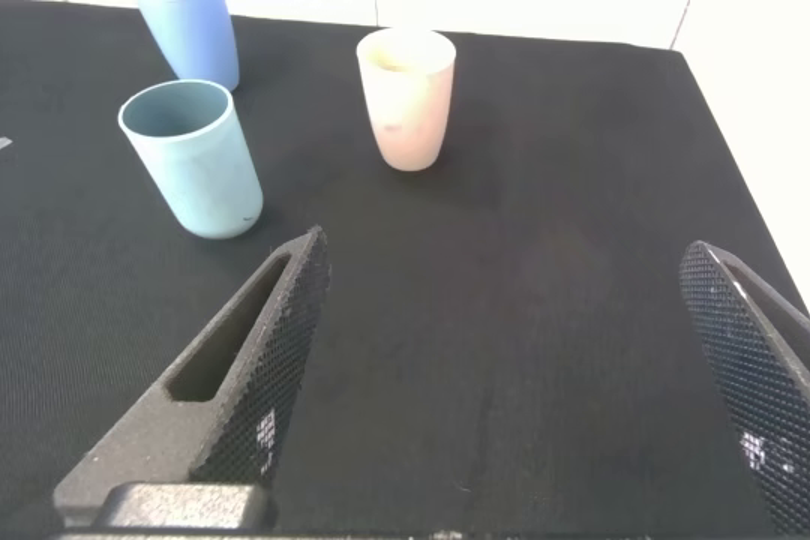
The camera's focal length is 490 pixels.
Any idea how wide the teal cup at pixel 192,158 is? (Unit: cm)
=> 7.1 centimeters
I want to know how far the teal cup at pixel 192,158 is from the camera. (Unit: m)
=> 0.319 meters
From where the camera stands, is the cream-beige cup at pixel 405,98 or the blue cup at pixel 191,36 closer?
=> The cream-beige cup
